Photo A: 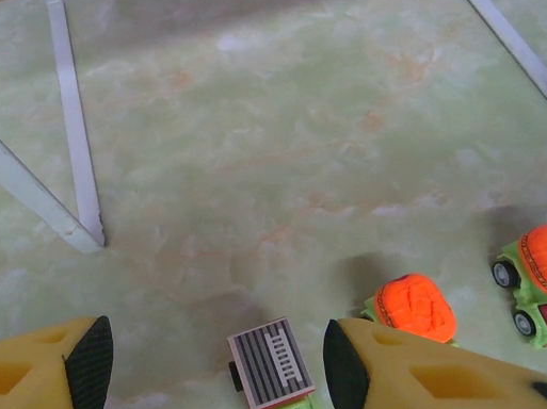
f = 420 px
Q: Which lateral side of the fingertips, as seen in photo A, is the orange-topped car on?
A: Right.
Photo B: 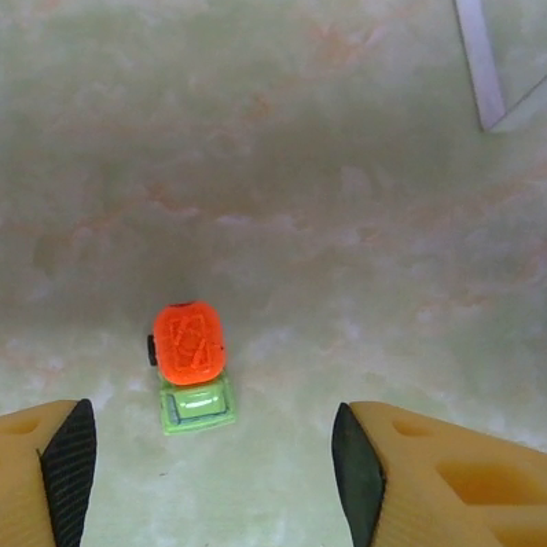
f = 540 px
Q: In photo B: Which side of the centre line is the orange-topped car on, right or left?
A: Left.
